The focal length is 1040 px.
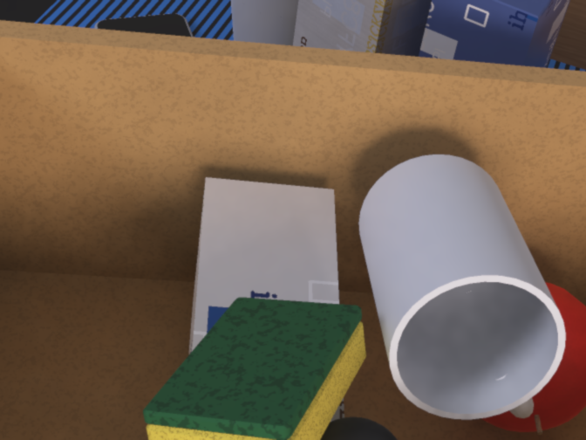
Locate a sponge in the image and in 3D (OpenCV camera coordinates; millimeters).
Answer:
(262,374), at (-11, 57, 386)

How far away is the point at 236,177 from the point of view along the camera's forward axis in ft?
1.810

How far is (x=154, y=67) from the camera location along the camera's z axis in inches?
19.64

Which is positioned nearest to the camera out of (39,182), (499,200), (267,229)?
(499,200)

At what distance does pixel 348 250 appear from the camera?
0.594m

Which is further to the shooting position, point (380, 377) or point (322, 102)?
point (380, 377)

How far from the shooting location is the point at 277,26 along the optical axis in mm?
699

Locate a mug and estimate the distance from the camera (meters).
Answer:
(467, 326), 0.486 meters

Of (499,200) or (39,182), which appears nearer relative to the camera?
(499,200)

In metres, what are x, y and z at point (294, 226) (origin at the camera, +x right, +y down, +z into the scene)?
(0.001, 0.003, 0.512)

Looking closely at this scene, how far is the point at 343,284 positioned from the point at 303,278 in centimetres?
12.8

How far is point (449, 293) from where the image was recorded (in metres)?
0.512

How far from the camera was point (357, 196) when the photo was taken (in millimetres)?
562

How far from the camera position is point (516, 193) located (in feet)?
1.840

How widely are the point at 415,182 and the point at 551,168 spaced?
11.1 cm

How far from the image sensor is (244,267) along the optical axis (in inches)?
19.27

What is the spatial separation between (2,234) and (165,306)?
0.099 meters

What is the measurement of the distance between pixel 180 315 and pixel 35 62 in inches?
6.80

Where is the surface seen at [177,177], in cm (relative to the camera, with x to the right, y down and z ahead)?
(-6.1, -2.2, 55.1)
